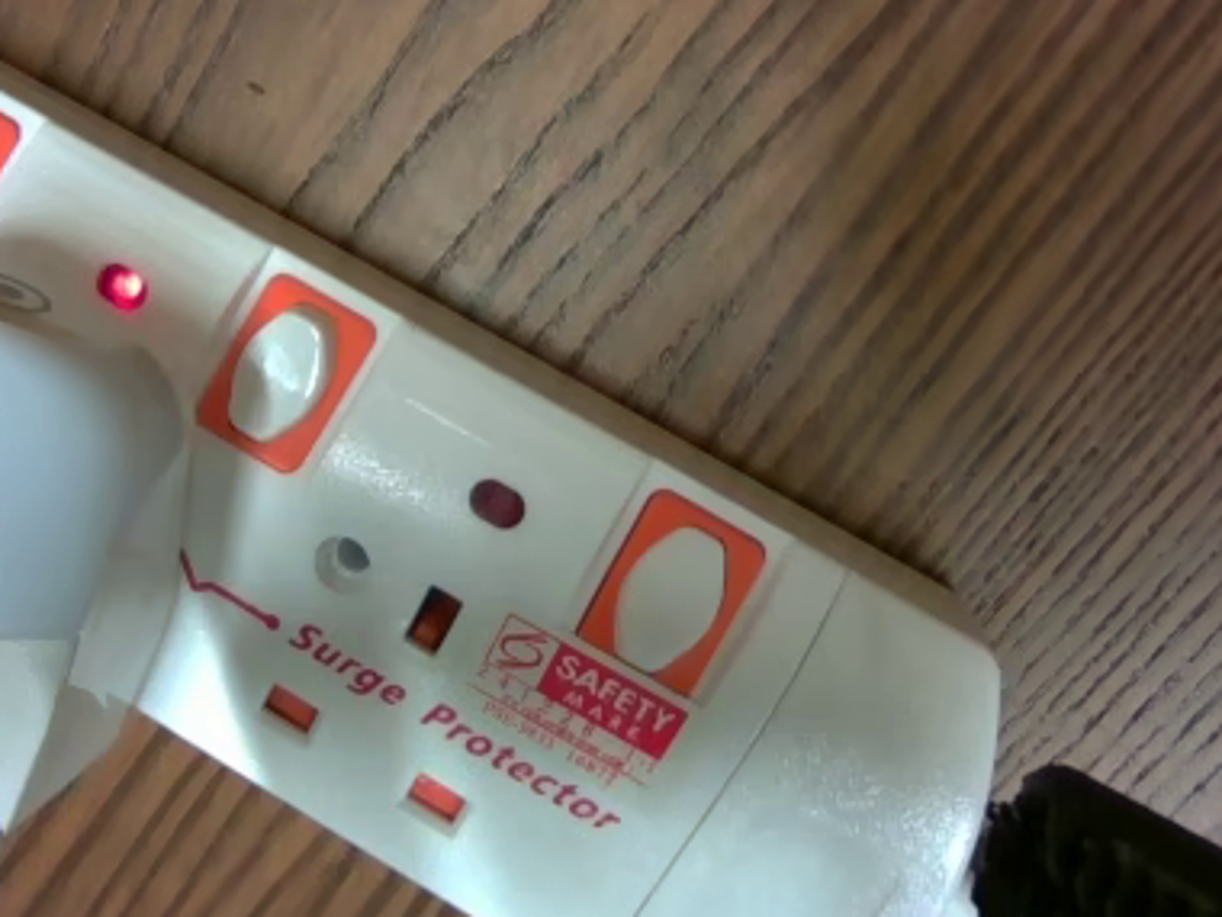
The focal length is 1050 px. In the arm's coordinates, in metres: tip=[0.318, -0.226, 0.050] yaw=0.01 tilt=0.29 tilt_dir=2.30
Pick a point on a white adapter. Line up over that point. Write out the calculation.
White adapter: pixel (69, 455)
Spot straight below the gripper: (560, 668)
Offset right in the image ≈ -0.047 m
Offset up in the image ≈ 0.029 m
Image right, in the arm's axes = (cos(yaw), sin(yaw)) = (cos(0.01), sin(0.01)) = (1.000, 0.010)
Image up, in the arm's axes = (-sin(yaw), cos(yaw)) = (-0.010, 1.000)
Move = offset right · image right + offset up · image up = -0.047 · (1.000, 0.010) + 0.029 · (-0.010, 1.000) = (-0.047, 0.029) m
Target = tip + move = (0.318, -0.226) + (-0.047, 0.029) = (0.271, -0.197) m
Distance to move = √((-0.047)² + 0.029²) = 0.055 m
Lined up before the move (within 0.02 m)? 0.055 ≥ 0.02, so no
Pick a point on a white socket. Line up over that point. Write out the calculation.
White socket: pixel (455, 600)
Spot straight below the gripper: (560, 668)
Offset right in the image ≈ -0.013 m
Offset up in the image ≈ 0.007 m
Image right, in the arm's axes = (cos(yaw), sin(yaw)) = (cos(0.01), sin(0.01)) = (1.000, 0.010)
Image up, in the arm's axes = (-sin(yaw), cos(yaw)) = (-0.010, 1.000)
Move = offset right · image right + offset up · image up = -0.013 · (1.000, 0.010) + 0.007 · (-0.010, 1.000) = (-0.013, 0.007) m
Target = tip + move = (0.318, -0.226) + (-0.013, 0.007) = (0.305, -0.219) m
Distance to move = √((-0.013)² + 0.007²) = 0.015 m
Lined up before the move (within 0.02 m)? 0.015 < 0.02, so yes
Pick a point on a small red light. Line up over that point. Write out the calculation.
Small red light: pixel (120, 284)
Spot straight below the gripper: (560, 668)
Offset right in the image ≈ -0.057 m
Offset up in the image ≈ 0.045 m
Image right, in the arm's axes = (cos(yaw), sin(yaw)) = (cos(0.01), sin(0.01)) = (1.000, 0.010)
Image up, in the arm's axes = (-sin(yaw), cos(yaw)) = (-0.010, 1.000)
Move = offset right · image right + offset up · image up = -0.057 · (1.000, 0.010) + 0.045 · (-0.010, 1.000) = (-0.057, 0.044) m
Target = tip + move = (0.318, -0.226) + (-0.057, 0.044) = (0.261, -0.182) m
Distance to move = √((-0.057)² + 0.044²) = 0.072 m
Lined up before the move (within 0.02 m)? 0.072 ≥ 0.02, so no
